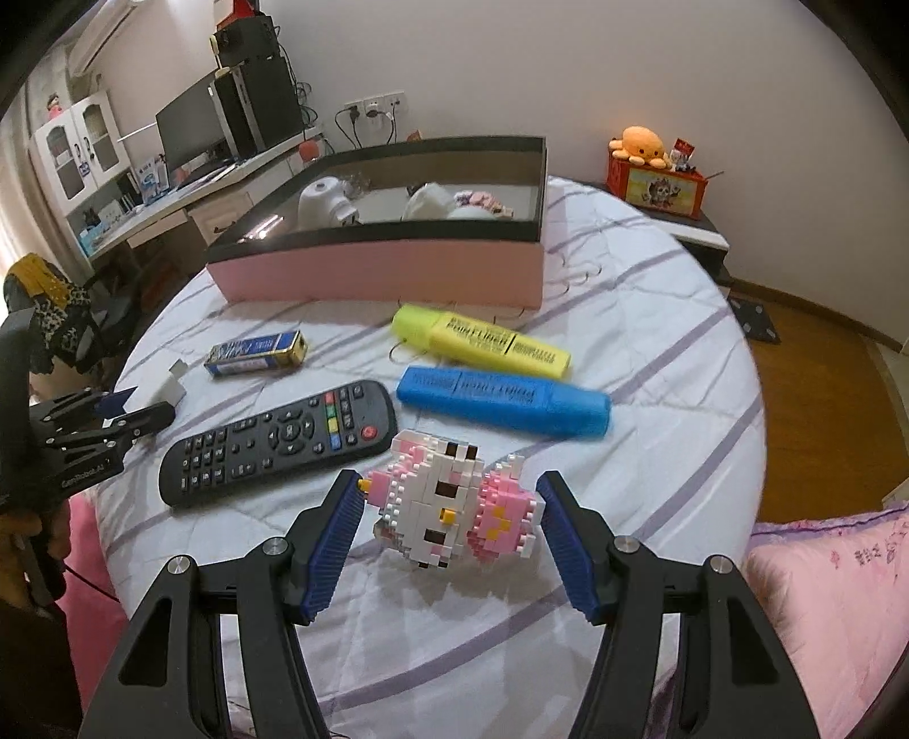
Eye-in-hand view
Which side edge of the image does the yellow marker @ (483, 341) fail to be nearer to than the remote, left or right?
(A) right
(B) left
(B)
After turning the image 90 degrees counterclockwise, is the blue marker @ (503, 407) above or below the remote?
(A) below
(B) above
(B)
